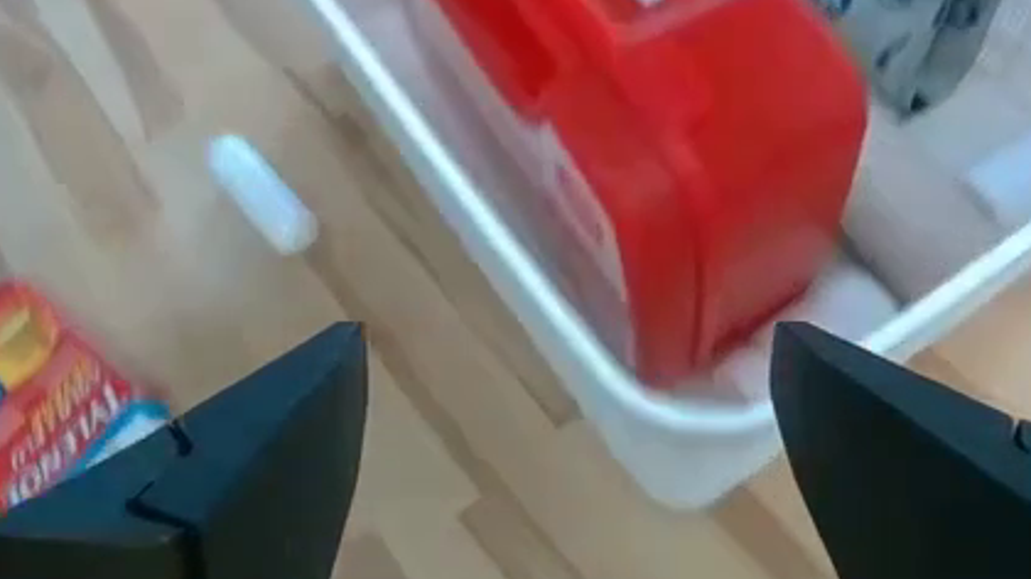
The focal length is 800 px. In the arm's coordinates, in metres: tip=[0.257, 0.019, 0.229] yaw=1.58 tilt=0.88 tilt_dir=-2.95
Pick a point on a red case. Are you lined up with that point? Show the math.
Red case: at (683, 87)
Going straight down, the gripper lands at: (610, 422)
Error right in the image ≈ 0.020 m
Error up in the image ≈ 0.104 m
Image right, in the arm's axes = (cos(yaw), sin(yaw)) = (cos(1.58), sin(1.58)) = (-0.009, 1.000)
Image up, in the arm's axes = (-sin(yaw), cos(yaw)) = (-1.000, -0.009)
Move = error right × image right + error up × image up = 0.020 × (-0.009, 1.000) + 0.104 × (-1.000, -0.009) = (-0.104, 0.019) m
New position = tip + move = (0.257, 0.019) + (-0.104, 0.019) = (0.153, 0.038) m
Distance to move = √((-0.104)² + 0.019²) = 0.106 m
Lined up (within 0.02 m)? 0.106 ≥ 0.02, so no
